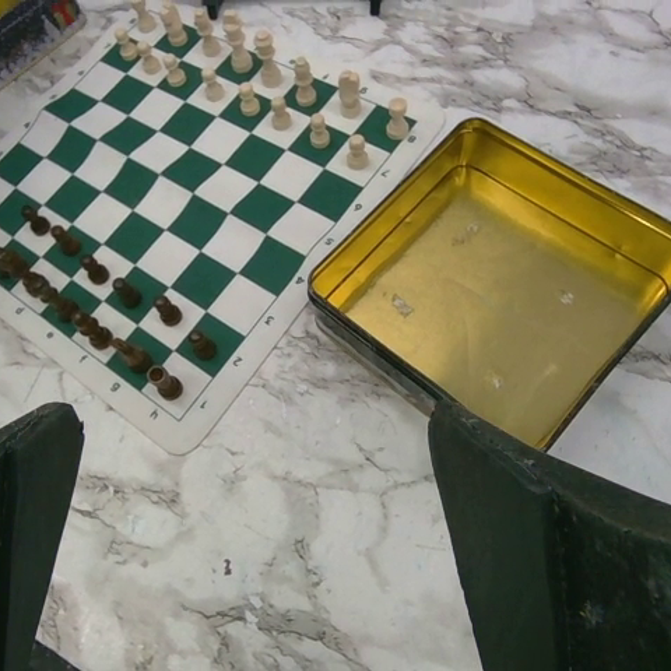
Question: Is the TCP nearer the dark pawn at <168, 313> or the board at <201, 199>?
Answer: dark pawn

